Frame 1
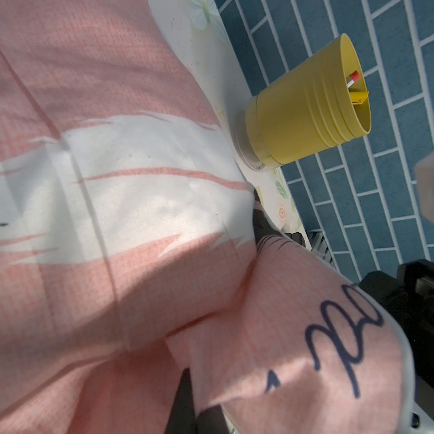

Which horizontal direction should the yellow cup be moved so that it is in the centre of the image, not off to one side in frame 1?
left
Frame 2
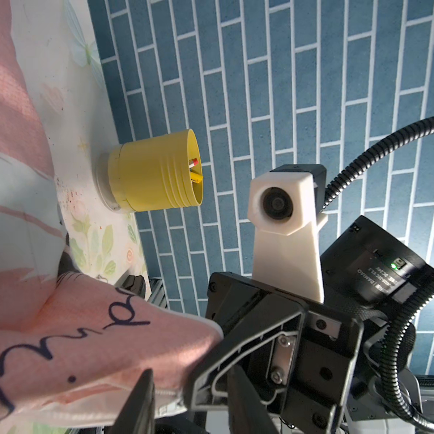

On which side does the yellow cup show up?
left
